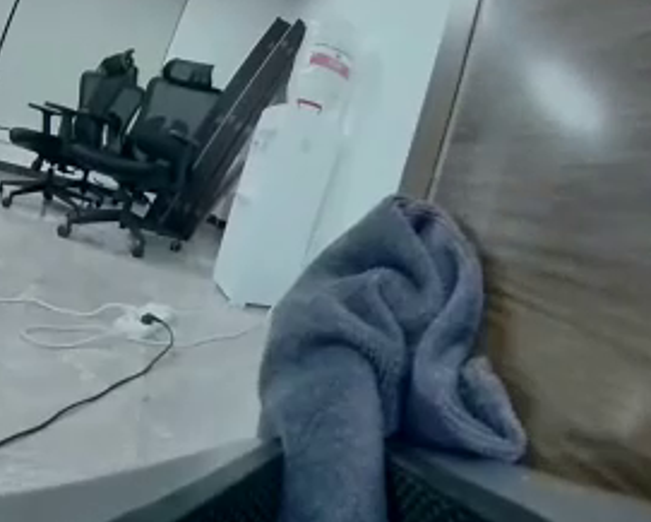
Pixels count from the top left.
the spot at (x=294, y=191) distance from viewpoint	54.1 inches
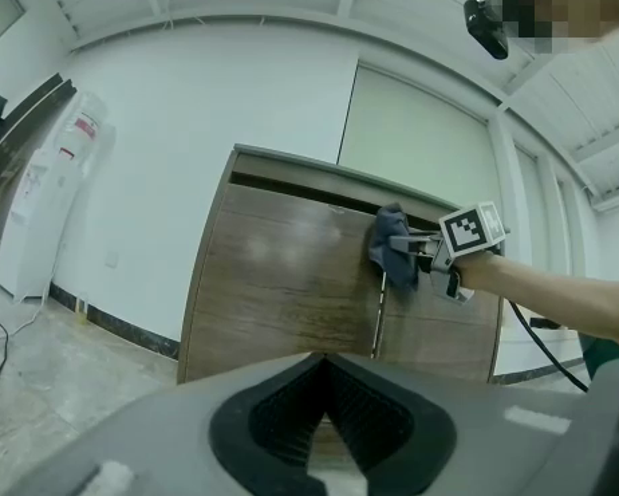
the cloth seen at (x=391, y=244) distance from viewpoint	14.5 inches
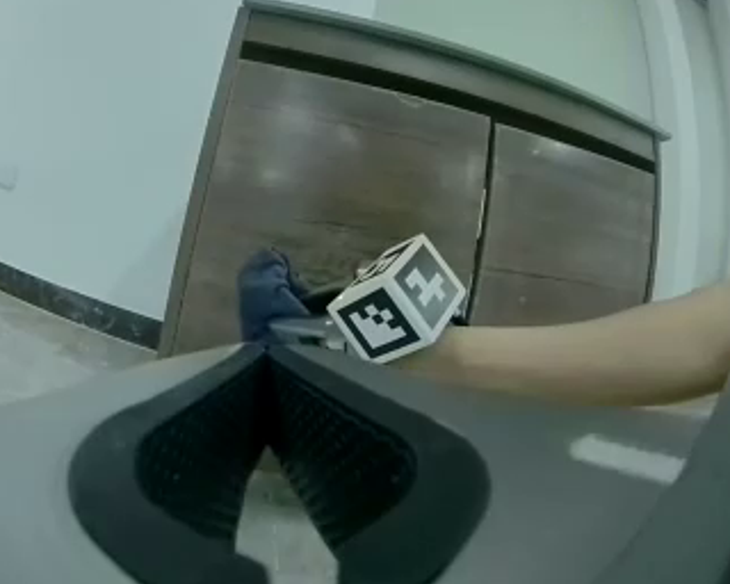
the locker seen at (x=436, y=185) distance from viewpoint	17.4 inches
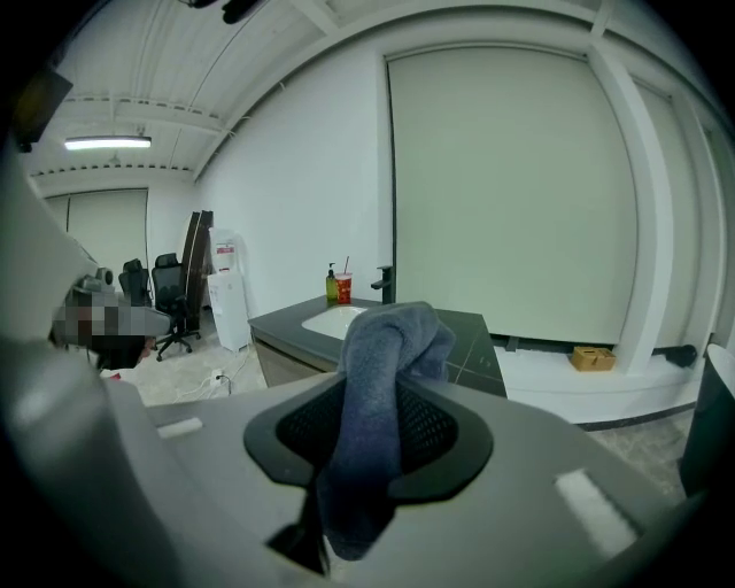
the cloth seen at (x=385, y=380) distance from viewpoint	3.6 inches
